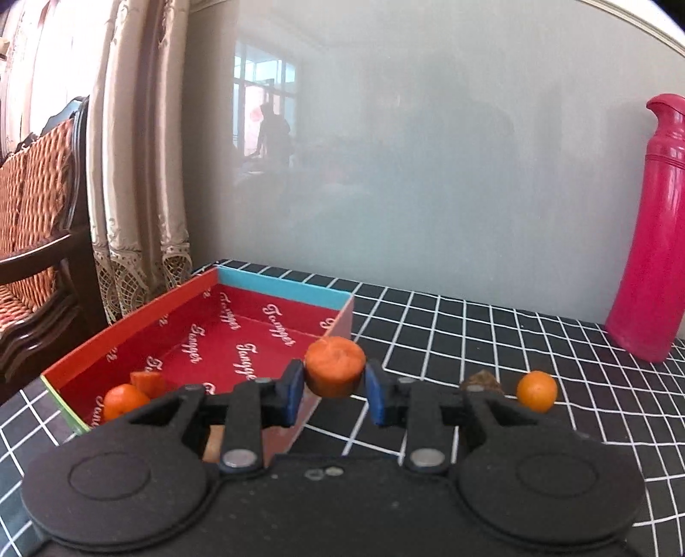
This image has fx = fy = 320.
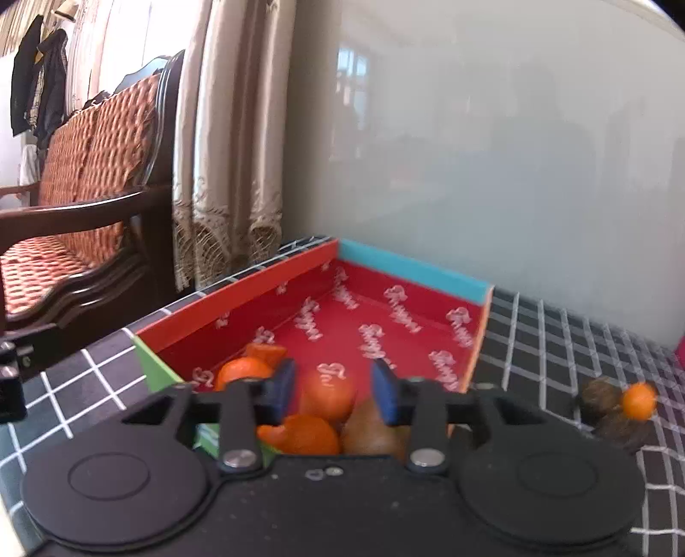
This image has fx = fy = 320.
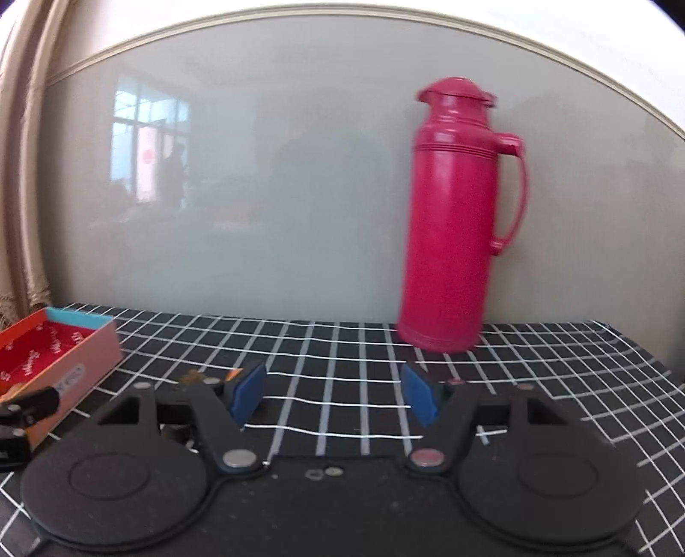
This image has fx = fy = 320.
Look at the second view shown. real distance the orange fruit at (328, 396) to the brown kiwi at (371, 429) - 3.1 cm.
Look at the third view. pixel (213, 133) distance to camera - 46.8 cm.
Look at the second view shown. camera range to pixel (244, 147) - 51.6 cm.
